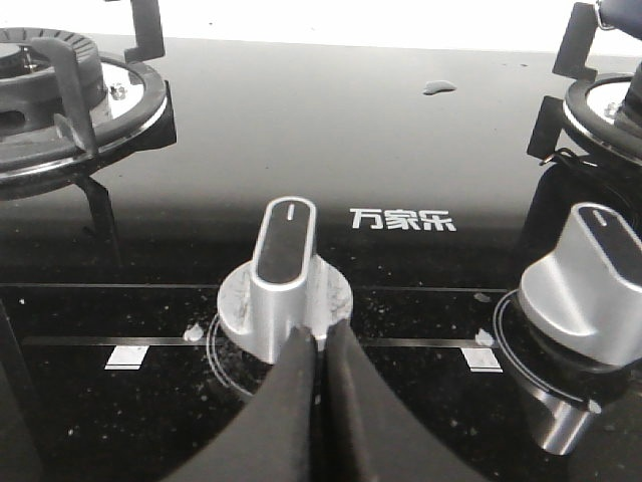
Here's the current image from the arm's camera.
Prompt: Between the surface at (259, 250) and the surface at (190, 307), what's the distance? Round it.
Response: The distance separating the surface at (259, 250) and the surface at (190, 307) is roughly 5 cm.

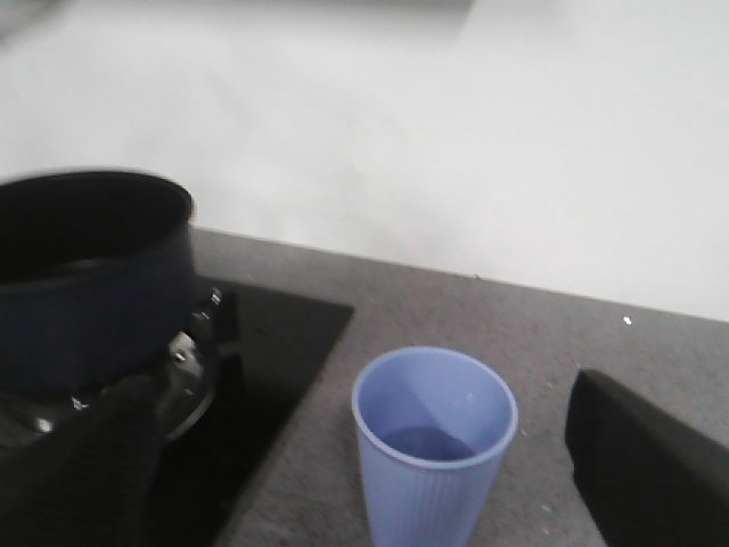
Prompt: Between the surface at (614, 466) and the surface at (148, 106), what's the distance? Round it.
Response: The distance separating the surface at (614, 466) and the surface at (148, 106) is roughly 62 cm.

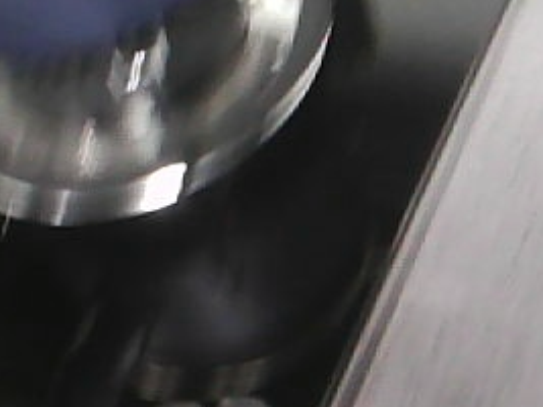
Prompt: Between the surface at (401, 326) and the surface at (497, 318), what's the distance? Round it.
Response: The distance separating the surface at (401, 326) and the surface at (497, 318) is roughly 3 cm.

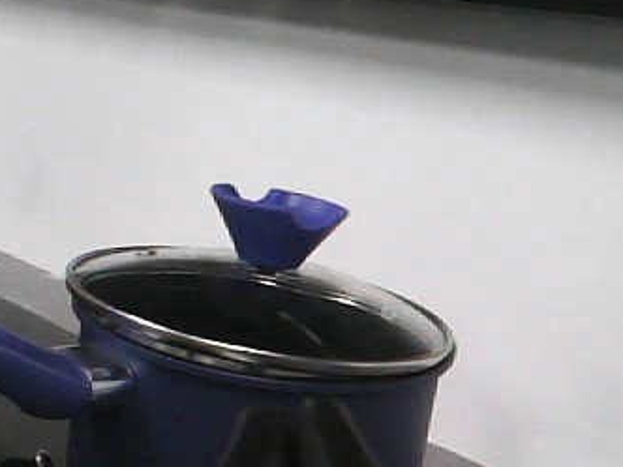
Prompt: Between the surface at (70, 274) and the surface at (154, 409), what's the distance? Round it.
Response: The distance separating the surface at (70, 274) and the surface at (154, 409) is roughly 8 cm.

